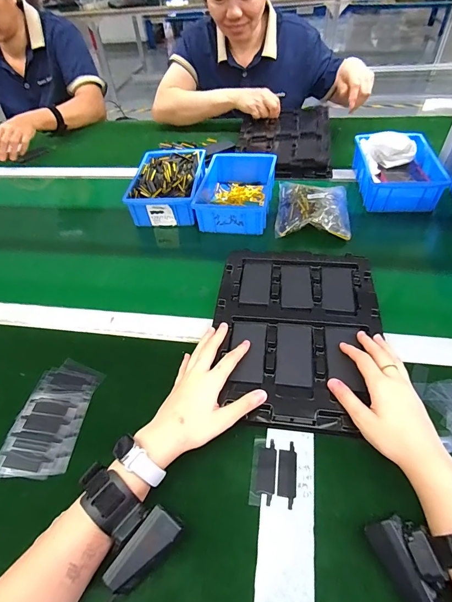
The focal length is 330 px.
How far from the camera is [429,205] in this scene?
61.2cm

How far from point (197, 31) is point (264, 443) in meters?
1.090

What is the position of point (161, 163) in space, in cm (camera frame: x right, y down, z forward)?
(-13.7, -29.6, 71.0)

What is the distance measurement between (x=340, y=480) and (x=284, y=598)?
11.3 cm

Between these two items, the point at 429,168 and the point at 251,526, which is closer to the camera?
the point at 251,526

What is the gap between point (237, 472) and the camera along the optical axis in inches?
13.90

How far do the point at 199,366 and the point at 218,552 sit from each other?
0.588 ft

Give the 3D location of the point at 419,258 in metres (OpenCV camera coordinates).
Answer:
(0.397, -0.087, 0.676)

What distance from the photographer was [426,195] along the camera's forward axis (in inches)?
23.48

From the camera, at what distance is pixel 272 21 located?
0.889 meters

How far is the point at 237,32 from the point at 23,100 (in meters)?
0.805

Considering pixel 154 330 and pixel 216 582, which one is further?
pixel 154 330

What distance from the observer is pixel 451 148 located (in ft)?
2.142

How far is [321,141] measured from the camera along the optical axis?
77.2 cm

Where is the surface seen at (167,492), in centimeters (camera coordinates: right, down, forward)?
(-5.9, 19.6, 33.6)

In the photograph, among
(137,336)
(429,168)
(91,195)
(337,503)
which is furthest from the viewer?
(91,195)

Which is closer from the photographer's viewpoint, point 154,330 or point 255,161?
point 154,330

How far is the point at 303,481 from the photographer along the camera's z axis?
0.342m

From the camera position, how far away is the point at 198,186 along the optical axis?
0.637m

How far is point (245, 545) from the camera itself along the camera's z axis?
1.021 feet

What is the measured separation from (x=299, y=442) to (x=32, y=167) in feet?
3.069

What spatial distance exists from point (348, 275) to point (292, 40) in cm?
76.4

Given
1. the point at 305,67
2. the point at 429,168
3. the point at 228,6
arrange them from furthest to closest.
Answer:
the point at 305,67
the point at 228,6
the point at 429,168
